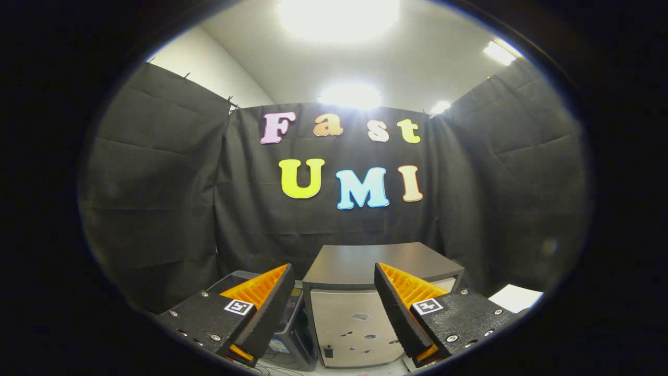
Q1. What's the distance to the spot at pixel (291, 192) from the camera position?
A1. 99 cm

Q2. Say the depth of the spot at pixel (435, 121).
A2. 116 cm

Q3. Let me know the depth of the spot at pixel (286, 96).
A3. 210 cm

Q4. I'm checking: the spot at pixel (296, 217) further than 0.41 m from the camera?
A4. yes

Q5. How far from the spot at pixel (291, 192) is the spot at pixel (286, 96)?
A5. 208 cm

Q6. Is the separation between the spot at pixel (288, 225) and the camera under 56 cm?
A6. no

